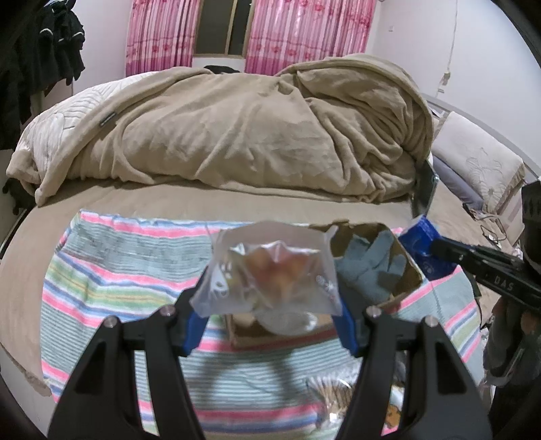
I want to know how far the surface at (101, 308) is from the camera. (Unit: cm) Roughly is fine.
Around 18 cm.
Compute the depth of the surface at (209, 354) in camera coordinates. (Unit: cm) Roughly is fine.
18 cm.
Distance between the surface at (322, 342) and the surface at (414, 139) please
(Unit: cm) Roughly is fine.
I get 60 cm.
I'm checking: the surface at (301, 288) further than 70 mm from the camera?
Yes.
